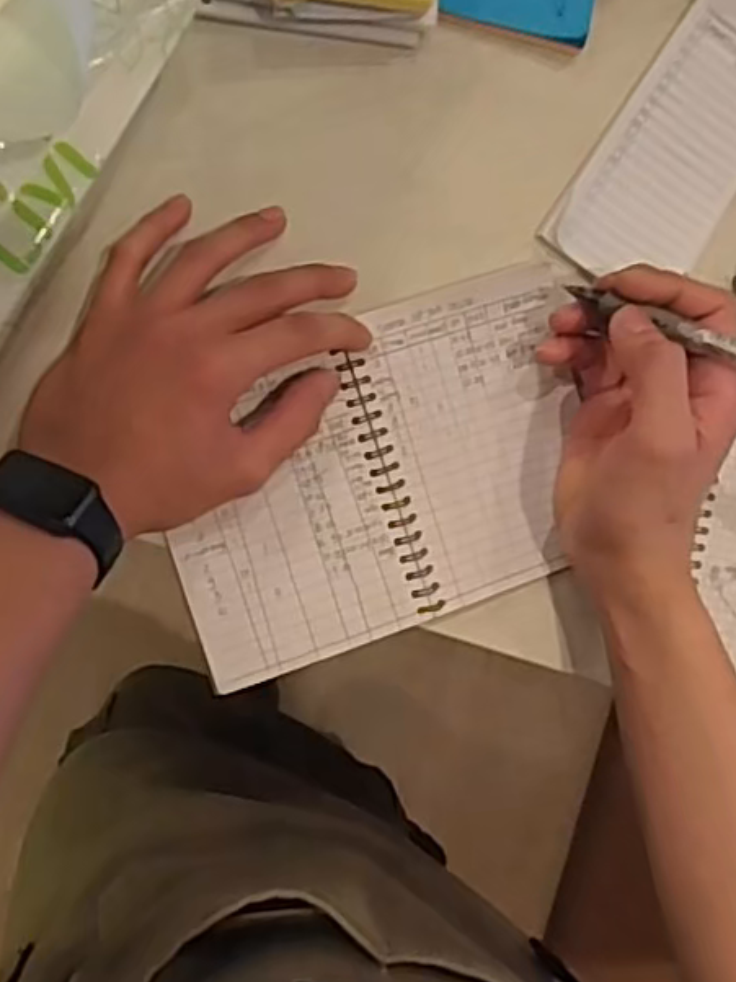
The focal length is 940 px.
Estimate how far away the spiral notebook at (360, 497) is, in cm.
43.4
